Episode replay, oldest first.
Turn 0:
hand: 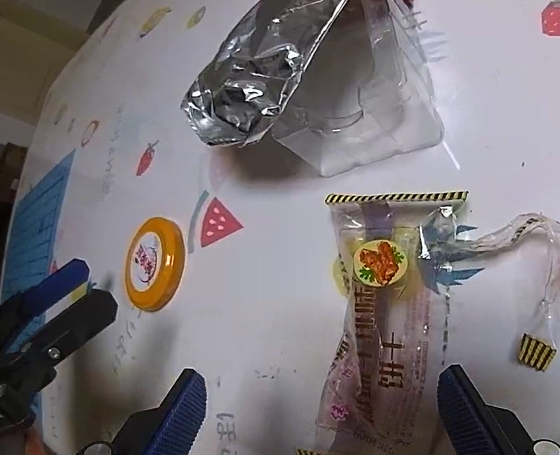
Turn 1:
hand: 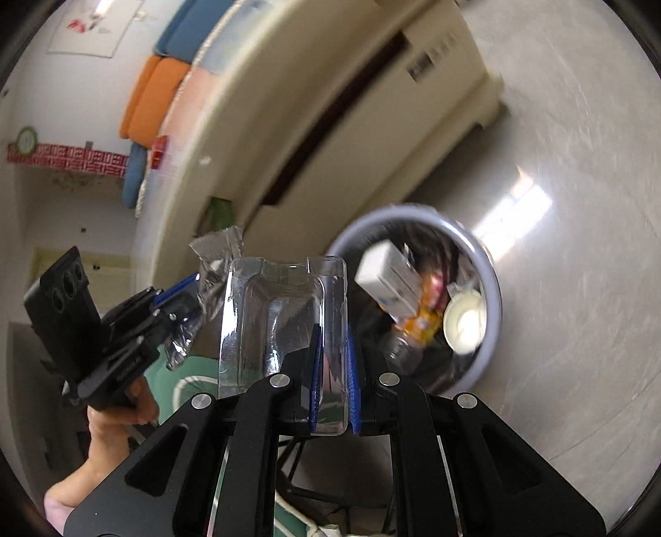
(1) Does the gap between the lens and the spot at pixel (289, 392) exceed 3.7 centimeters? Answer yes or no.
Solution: yes
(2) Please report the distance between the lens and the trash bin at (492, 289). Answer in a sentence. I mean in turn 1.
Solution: It's roughly 20.0 centimeters from the lens.
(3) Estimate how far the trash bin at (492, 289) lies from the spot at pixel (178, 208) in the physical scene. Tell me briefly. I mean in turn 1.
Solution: ~35.1 centimeters
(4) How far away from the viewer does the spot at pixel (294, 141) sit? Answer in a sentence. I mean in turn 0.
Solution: It's 15.7 centimeters away.
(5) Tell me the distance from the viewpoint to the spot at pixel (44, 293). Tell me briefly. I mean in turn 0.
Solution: 23.5 centimeters, roughly.
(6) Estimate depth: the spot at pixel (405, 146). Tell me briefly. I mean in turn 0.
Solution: About 15.2 centimeters.
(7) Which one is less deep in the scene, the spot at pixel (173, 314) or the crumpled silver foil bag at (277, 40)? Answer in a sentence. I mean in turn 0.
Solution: That would be the crumpled silver foil bag at (277, 40).
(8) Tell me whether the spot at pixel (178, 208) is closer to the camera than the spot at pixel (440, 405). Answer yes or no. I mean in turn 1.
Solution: no
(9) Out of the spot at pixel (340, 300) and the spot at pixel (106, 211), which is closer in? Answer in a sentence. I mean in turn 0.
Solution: The spot at pixel (340, 300) is in front.
